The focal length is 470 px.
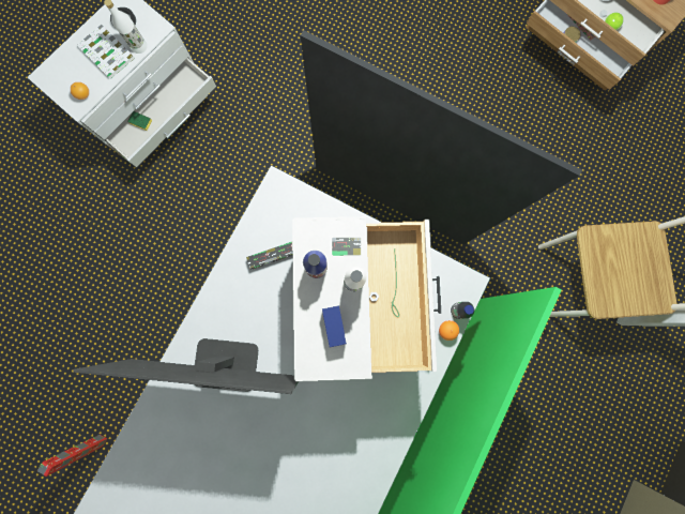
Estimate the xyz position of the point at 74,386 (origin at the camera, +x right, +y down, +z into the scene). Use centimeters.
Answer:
(-142.1, 68.4, 250.7)

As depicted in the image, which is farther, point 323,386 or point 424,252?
point 323,386

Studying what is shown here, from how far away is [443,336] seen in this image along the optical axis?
5.465 feet

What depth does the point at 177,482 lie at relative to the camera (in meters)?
1.631

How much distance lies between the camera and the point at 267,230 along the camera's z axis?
5.765 ft

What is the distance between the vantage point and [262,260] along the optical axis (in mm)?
1705

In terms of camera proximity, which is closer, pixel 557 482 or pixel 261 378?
pixel 261 378

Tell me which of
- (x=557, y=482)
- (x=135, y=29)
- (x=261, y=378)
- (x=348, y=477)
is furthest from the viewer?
(x=557, y=482)

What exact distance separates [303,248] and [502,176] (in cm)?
77.8

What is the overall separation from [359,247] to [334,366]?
0.346m

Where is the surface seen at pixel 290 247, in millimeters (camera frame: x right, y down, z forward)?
(-189, -33, 1714)

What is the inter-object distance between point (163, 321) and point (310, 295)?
4.982 feet

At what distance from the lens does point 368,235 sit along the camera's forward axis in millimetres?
1499

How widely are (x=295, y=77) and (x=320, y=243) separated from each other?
1741mm

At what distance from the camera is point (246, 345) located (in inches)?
66.48

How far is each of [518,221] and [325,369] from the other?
5.879ft

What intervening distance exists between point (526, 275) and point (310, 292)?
1.704 meters

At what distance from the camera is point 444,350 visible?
5.603 ft

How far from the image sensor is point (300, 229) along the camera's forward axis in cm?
137.5

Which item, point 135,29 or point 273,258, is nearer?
point 273,258

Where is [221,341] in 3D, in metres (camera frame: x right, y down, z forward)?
(-0.436, 0.301, 1.689)

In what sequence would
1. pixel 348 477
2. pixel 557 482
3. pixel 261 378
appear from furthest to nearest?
pixel 557 482 > pixel 348 477 > pixel 261 378

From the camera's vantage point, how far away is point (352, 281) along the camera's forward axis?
3.914 feet
